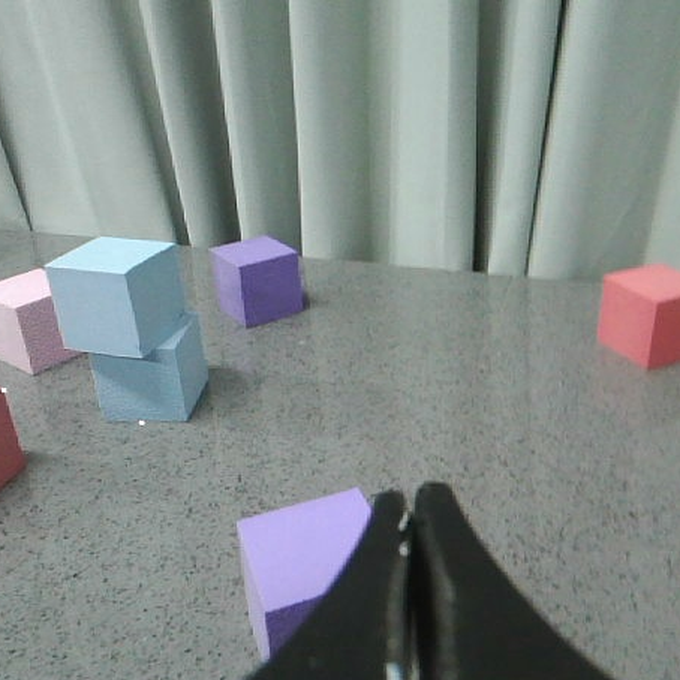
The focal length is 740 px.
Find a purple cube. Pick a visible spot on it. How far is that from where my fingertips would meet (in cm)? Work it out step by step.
Where the fingertips would meet: pixel (426, 544), depth ≈ 11.7 cm
Purple cube: pixel (256, 270), depth ≈ 65.2 cm
Forward = object depth - fingertip depth = 65.2 - 11.7 = 53.5 cm
Right of the fingertips ≈ -13.6 cm
Down from the fingertips ≈ -9.6 cm
Total distance = sqrt(forward^2 + right^2 + down^2) = sqrt(53.5^2 + (-13.6)^2 + (-9.6)^2) = 56.0 cm
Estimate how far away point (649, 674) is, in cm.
34.1
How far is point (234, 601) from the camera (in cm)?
38.2
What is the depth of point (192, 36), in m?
0.786
